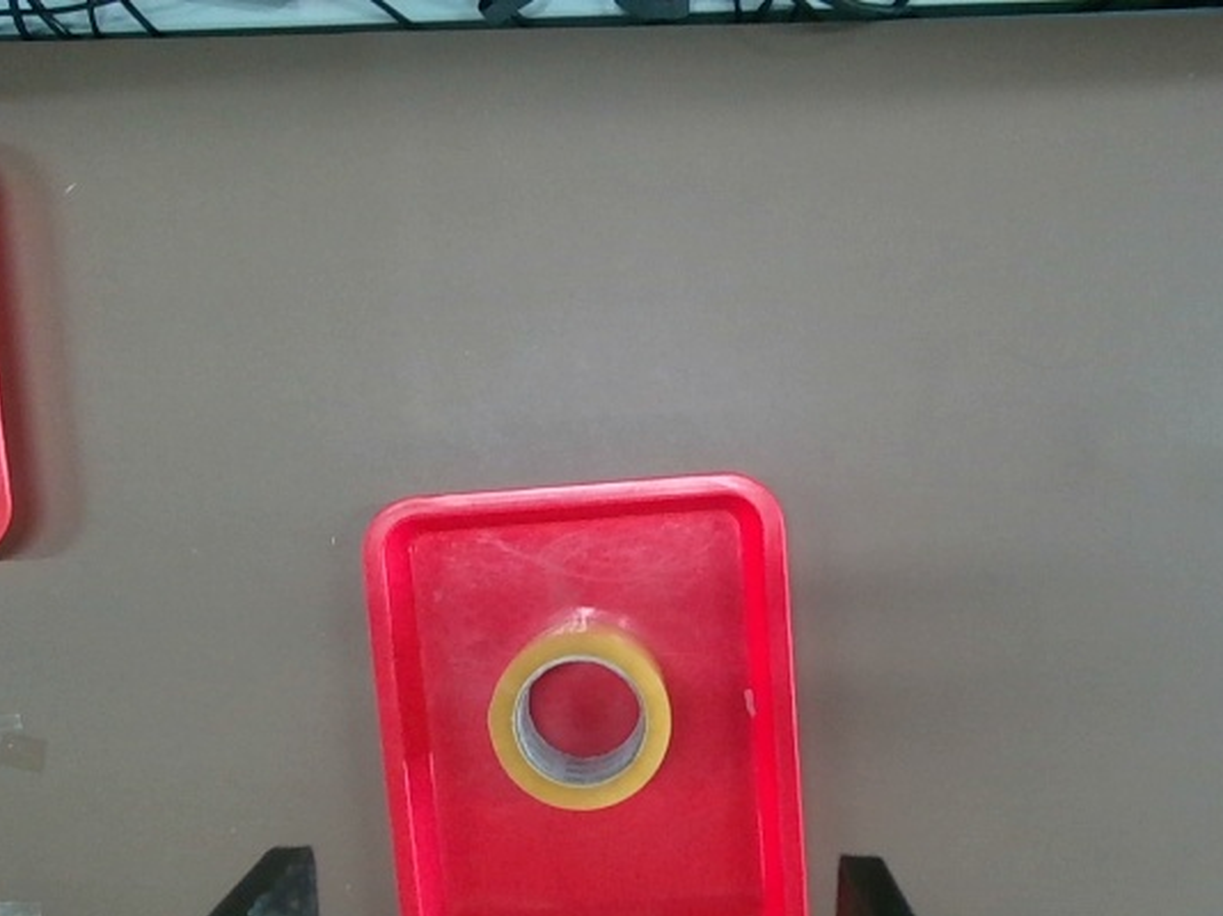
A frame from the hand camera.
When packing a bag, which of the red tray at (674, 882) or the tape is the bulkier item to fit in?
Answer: the red tray
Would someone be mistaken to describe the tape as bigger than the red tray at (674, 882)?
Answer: yes
